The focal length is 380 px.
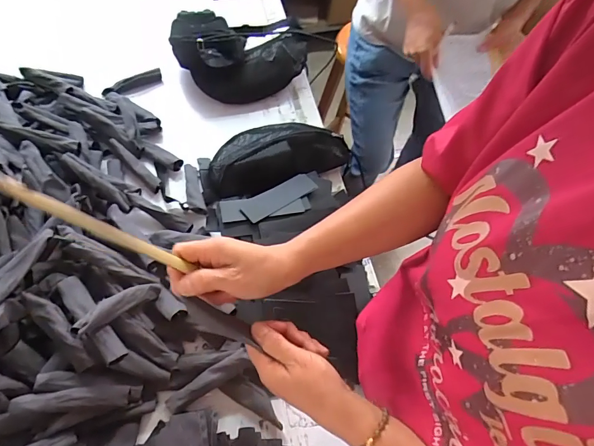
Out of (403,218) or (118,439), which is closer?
(403,218)

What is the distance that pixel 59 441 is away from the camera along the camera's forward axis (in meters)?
0.460

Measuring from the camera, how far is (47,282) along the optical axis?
0.535 meters

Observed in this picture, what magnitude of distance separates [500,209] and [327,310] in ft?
1.305

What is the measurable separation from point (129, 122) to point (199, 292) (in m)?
0.579

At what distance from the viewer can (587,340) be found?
0.754ft

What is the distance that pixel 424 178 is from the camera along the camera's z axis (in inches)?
17.96

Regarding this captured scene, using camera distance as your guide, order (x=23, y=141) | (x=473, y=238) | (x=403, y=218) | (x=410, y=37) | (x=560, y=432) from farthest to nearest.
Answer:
(x=410, y=37)
(x=23, y=141)
(x=403, y=218)
(x=473, y=238)
(x=560, y=432)

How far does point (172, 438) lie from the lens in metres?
0.519

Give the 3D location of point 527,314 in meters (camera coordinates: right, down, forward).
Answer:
(0.138, 0.057, 0.259)

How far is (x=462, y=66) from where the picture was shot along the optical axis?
3.207 ft

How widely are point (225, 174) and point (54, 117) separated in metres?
0.389

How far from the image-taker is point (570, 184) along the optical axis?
251 mm

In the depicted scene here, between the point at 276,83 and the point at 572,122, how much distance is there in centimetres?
75.7

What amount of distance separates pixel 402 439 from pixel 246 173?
54.7cm

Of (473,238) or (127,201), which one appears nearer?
(473,238)

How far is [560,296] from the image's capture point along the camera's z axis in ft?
0.798

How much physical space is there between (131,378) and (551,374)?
1.700 feet

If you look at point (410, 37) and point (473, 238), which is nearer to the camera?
point (473, 238)

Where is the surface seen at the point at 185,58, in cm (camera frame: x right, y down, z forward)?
(-25.7, -37.0, 84.8)

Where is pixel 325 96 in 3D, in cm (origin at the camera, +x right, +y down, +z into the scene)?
(8.7, -45.4, 143.2)

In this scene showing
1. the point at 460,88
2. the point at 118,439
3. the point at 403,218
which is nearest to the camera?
the point at 403,218

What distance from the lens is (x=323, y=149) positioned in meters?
0.805
